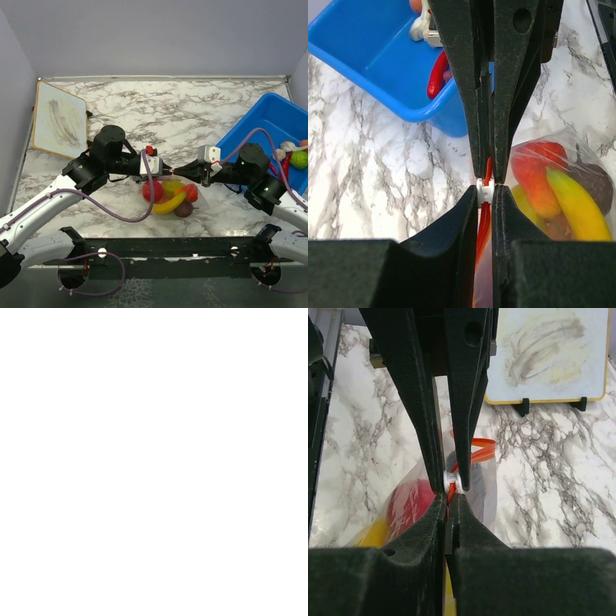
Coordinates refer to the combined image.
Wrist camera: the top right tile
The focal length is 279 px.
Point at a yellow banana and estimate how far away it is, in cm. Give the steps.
Pixel: (576, 205)
Opposite edges: (563, 211), (592, 198)
Apparent span = √((592 - 563)² + (211 - 198)²) = 32 px
Real span ≈ 3.0 cm
Depth = focal length × real span / apparent span = 279 × 3.0 / 32 = 26.2 cm
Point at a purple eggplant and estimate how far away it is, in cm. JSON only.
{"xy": [597, 183], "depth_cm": 28.2}
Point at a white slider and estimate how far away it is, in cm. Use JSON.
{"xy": [485, 190], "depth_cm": 13.9}
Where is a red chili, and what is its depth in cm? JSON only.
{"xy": [437, 74], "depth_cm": 50.4}
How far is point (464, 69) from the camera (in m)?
0.12
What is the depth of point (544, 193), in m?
0.26
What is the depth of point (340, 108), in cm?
59.3
